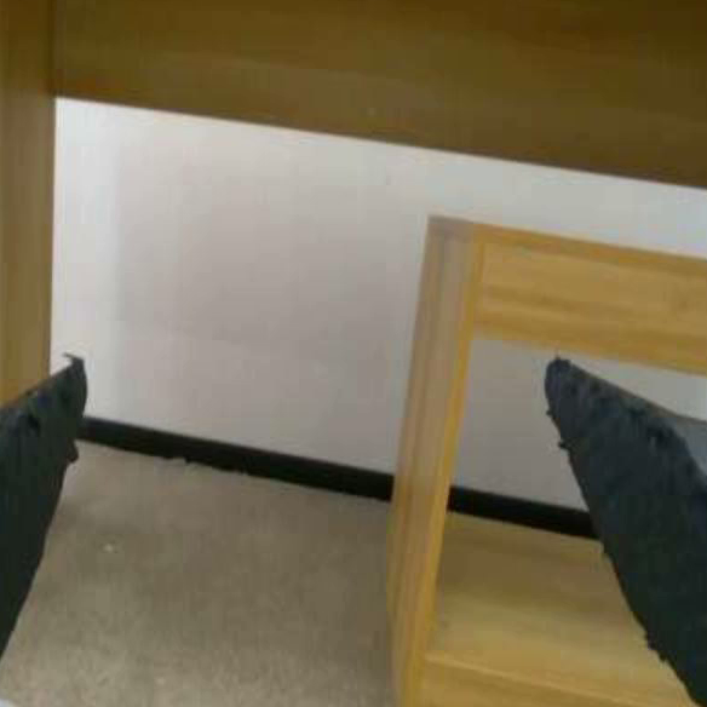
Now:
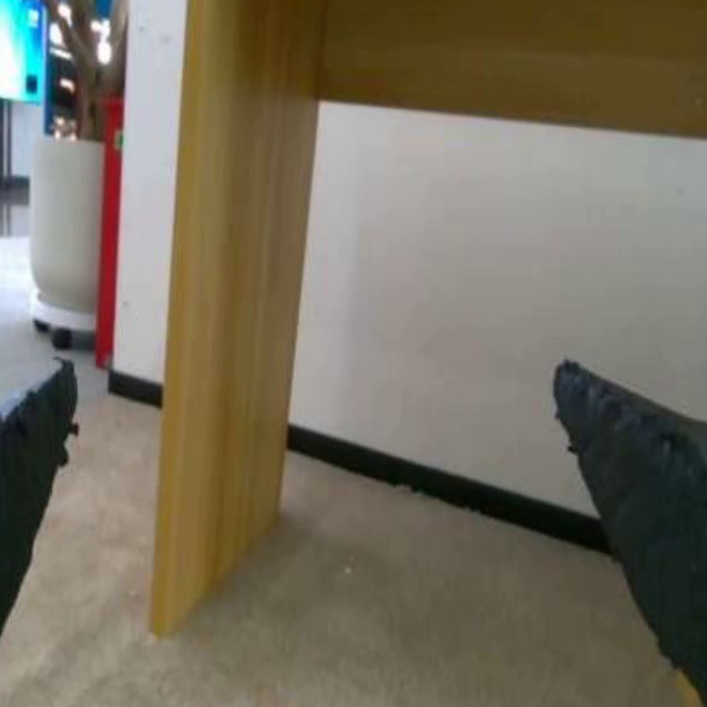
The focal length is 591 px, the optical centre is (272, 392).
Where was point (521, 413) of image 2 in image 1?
[276, 380]
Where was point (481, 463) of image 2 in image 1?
[245, 429]
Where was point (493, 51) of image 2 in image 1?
[210, 56]
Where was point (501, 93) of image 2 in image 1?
[220, 95]
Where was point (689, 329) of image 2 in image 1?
[402, 297]
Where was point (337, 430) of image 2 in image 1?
[113, 413]
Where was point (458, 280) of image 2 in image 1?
[214, 262]
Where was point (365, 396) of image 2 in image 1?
[137, 378]
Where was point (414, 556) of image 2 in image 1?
[178, 524]
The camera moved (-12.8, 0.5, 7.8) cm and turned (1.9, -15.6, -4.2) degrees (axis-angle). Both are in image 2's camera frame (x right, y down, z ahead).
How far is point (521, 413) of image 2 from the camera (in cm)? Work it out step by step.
Same point in image 1: (276, 380)
Lens distortion: small
Corrected for the turn = (276, 380) rotated by (-1.9, 15.6, 4.2) degrees = (441, 406)
Shift in x = 441 − 521 = -80 px
Pixels from centre = 441 − 272 = 169 px
Depth = (focal length × move right − pixels from centre × move ahead) ÷ shift = (591 × (-12.8) − 169 × 7.8) ÷ (-80) = (-7564.8 − 1318.2) ÷ (-80) = -8883 ÷ (-80) = 111.0 cm
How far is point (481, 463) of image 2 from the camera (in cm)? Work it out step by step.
Same point in image 1: (245, 429)
Lens distortion: small, but non-square pixels can throw off triangulation
Estimated depth ≈ 112.9 cm
